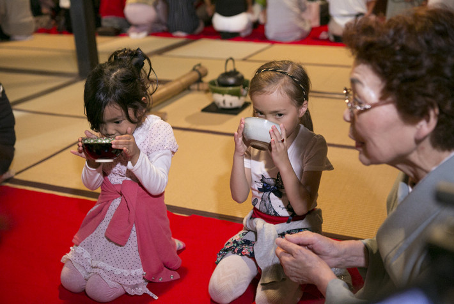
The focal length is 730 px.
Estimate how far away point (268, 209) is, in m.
2.207
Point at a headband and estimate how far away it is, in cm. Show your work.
Position in the image: (288, 75)
Endpoints: (263, 68), (307, 94)
Span in pixels = √((307 - 263)² + (94 - 68)²) = 51 px
Actual span ≈ 14.6 cm
Distance = focal length · actual span / span in pixels = 730 · 14.6 / 51 = 209.0 cm
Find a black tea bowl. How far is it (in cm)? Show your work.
Position in the image: (100, 148)
Endpoints: (82, 143), (118, 155)
Span in pixels = √((118 - 82)² + (155 - 143)²) = 38 px
Actual span ≈ 10.8 cm
Distance = focal length · actual span / span in pixels = 730 · 10.8 / 38 = 207.5 cm
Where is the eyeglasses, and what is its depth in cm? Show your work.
Position in the image: (359, 104)
Endpoints: (345, 99), (391, 102)
Span in pixels = √((391 - 345)² + (102 - 99)²) = 46 px
Actual span ≈ 10.6 cm
Distance = focal length · actual span / span in pixels = 730 · 10.6 / 46 = 168.2 cm
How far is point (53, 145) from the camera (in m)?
3.432
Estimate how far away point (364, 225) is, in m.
2.535
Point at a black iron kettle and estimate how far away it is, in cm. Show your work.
Position in the image: (230, 77)
Endpoints: (226, 86), (234, 60)
Span in pixels = √((234 - 226)² + (86 - 60)²) = 27 px
Actual span ≈ 13.9 cm
Distance = focal length · actual span / span in pixels = 730 · 13.9 / 27 = 375.8 cm
